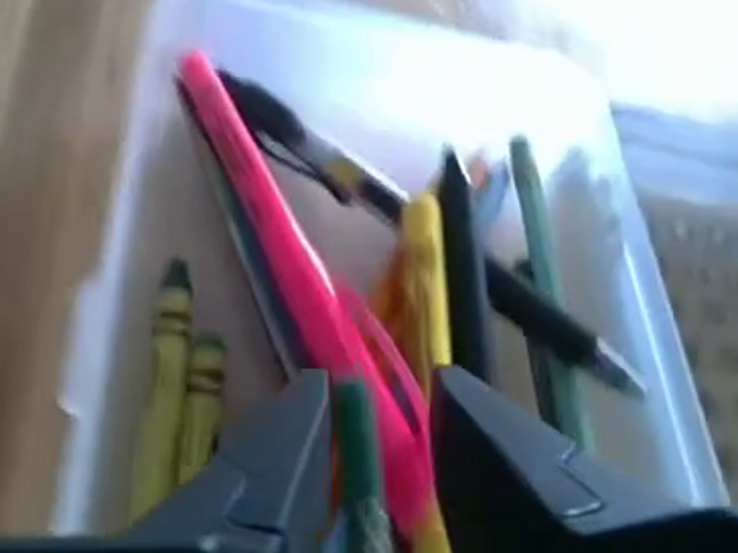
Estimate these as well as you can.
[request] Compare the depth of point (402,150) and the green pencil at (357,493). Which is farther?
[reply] That's point (402,150).
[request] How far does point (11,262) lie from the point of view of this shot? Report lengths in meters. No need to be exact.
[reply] 0.15 m or so.
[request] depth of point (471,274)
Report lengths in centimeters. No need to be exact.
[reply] 16 cm.
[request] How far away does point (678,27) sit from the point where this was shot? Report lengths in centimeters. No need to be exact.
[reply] Approximately 34 cm.
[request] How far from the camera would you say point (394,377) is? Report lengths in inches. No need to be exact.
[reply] It's roughly 6 in from the lens.
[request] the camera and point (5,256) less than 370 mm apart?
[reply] Yes
